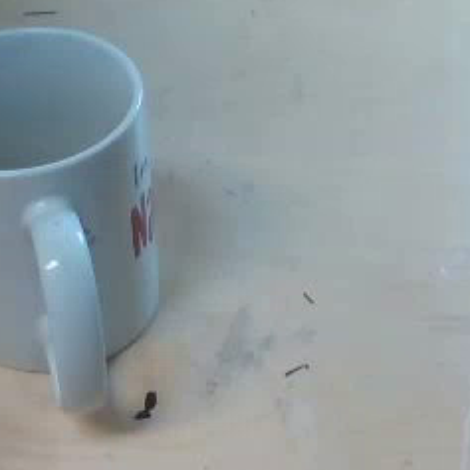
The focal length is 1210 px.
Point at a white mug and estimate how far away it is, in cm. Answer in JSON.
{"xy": [22, 121], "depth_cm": 44.6}
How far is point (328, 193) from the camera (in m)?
0.504
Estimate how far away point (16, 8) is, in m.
0.615
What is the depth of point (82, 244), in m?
0.373
